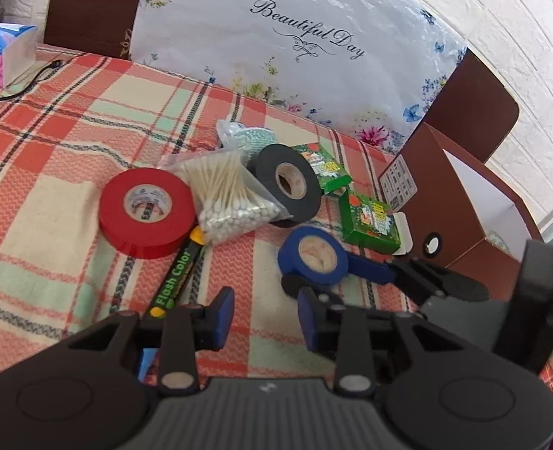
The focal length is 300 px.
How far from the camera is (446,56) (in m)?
0.363

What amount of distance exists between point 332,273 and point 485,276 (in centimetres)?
17.1

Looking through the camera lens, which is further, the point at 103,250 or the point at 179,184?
the point at 179,184

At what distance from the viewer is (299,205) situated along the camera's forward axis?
0.262 m

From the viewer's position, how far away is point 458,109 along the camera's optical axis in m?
0.432

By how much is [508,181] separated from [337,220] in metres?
0.594

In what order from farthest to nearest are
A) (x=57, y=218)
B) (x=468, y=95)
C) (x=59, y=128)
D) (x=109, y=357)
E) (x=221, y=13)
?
(x=468, y=95) → (x=221, y=13) → (x=59, y=128) → (x=57, y=218) → (x=109, y=357)

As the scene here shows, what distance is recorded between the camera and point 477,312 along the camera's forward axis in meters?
0.158

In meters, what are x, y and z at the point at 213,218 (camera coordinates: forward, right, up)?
(0.205, -0.043, 0.004)

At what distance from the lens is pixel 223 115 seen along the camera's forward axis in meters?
0.335

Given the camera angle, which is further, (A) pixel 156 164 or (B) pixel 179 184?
(A) pixel 156 164

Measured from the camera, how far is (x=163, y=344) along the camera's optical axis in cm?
7.4

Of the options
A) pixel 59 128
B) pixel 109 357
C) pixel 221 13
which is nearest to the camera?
pixel 109 357

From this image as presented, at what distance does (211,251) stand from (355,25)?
13.96 inches

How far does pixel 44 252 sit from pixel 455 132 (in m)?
0.604

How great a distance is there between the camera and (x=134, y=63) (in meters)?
0.342

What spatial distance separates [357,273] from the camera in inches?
9.68

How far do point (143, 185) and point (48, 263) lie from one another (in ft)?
0.299

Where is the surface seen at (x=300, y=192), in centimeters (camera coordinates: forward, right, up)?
(27.1, 2.2, 2.9)

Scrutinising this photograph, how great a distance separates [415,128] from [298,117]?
0.216m

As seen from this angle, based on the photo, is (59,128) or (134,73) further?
(134,73)

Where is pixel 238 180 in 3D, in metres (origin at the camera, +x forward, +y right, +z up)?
(0.227, -0.029, 0.034)

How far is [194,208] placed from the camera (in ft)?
0.699
